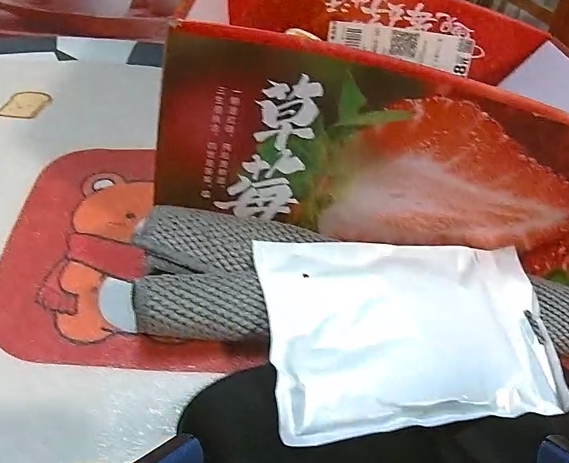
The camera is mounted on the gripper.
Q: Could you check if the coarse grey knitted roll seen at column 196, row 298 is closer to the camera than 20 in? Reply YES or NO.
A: YES.
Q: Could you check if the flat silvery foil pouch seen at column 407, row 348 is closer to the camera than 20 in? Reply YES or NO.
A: YES.
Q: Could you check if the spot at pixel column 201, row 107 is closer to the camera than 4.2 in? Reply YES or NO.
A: NO.
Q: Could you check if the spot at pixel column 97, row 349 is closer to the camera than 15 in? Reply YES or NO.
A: YES.
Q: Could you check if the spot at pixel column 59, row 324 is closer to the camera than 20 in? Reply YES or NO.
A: YES.
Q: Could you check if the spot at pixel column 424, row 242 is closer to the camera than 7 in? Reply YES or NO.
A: NO.
